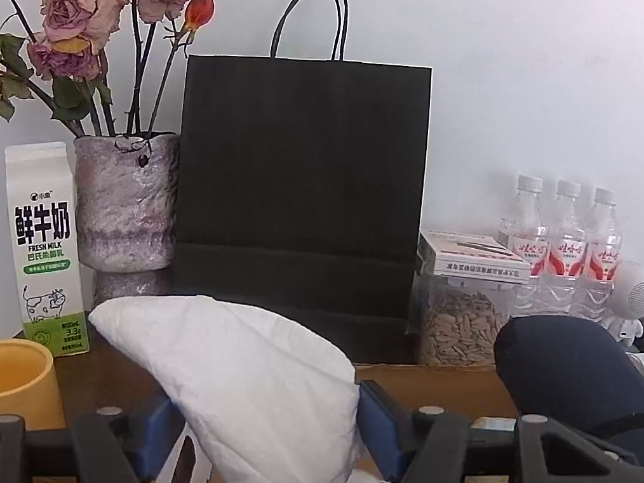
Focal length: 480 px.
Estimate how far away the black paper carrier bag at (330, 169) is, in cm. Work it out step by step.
Physical span ~ 24.8 cm
Opposite edges: (180, 159), (423, 176)
Span in the image = sqrt((423 - 180)**2 + (176 - 159)**2) = 244 px
Distance from the camera = focal length * physical span / span in the image = 480 * 24.8 / 244 = 48.8 cm
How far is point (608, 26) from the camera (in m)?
0.48
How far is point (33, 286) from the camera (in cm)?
45.8
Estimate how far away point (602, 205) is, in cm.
52.1
